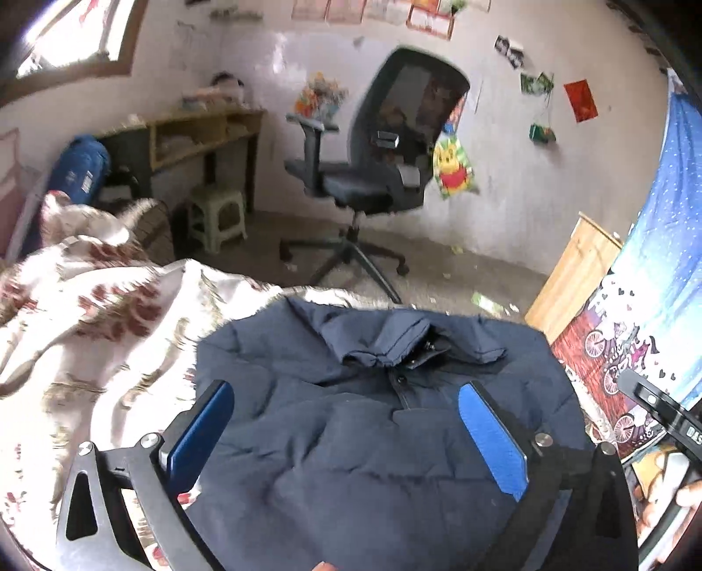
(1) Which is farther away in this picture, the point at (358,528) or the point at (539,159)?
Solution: The point at (539,159).
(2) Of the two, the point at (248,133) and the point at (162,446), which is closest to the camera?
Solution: The point at (162,446).
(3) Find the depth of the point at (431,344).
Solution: 29.9 cm.
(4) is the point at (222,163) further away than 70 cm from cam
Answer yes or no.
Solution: Yes.
